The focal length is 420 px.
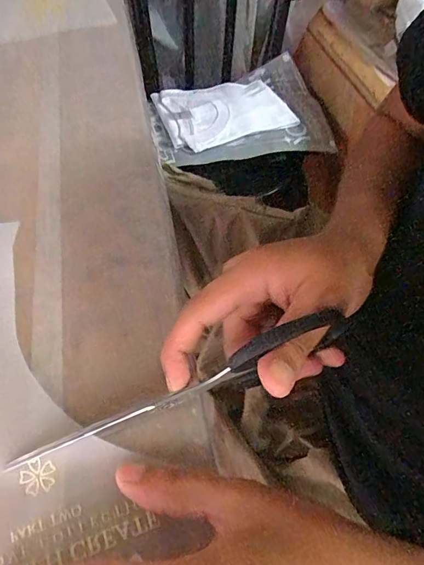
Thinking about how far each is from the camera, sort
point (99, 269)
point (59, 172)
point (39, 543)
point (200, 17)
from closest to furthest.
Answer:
point (39, 543)
point (99, 269)
point (59, 172)
point (200, 17)

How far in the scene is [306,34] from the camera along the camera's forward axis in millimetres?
941

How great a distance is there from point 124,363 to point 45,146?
20.5 cm

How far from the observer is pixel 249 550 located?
161 mm

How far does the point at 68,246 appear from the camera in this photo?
28.9 cm

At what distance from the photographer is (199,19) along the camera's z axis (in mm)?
936

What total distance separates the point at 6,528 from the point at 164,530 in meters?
0.073

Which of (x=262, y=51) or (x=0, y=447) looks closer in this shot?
(x=0, y=447)

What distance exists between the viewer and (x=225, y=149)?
2.690ft

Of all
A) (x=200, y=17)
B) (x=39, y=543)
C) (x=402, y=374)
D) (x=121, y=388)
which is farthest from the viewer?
(x=200, y=17)

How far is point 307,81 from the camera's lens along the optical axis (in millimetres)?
951

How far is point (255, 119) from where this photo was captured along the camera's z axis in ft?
2.838

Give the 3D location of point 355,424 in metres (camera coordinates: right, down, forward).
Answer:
(0.135, 0.133, 0.393)

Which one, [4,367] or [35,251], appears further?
[35,251]

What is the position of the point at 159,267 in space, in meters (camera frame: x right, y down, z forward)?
(-0.036, -0.010, 0.284)

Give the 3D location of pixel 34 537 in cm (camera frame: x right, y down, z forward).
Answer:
(-8.2, 11.8, 19.4)

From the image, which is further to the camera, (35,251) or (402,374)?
(402,374)

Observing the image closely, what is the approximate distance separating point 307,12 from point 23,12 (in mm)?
669

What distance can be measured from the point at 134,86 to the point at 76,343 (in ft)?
0.896

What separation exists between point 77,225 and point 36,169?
0.072 metres

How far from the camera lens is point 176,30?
0.934 meters

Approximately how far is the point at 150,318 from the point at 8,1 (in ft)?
1.524

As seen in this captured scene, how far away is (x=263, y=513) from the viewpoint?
0.176 m
